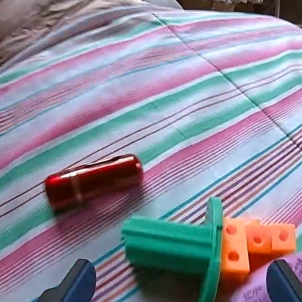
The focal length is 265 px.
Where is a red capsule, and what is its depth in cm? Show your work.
Position in the image: (94, 182)
Edges: (88, 164), (99, 196)
Size in pixels = √((99 - 88)² + (196 - 164)²) = 34 px
Actual size ≈ 2.4 cm
Distance = focal length · actual size / size in pixels = 265 · 2.4 / 34 = 18.7 cm
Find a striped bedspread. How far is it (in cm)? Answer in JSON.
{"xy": [143, 70], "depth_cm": 26.4}
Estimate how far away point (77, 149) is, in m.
0.20
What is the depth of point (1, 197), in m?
0.17
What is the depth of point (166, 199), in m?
0.20
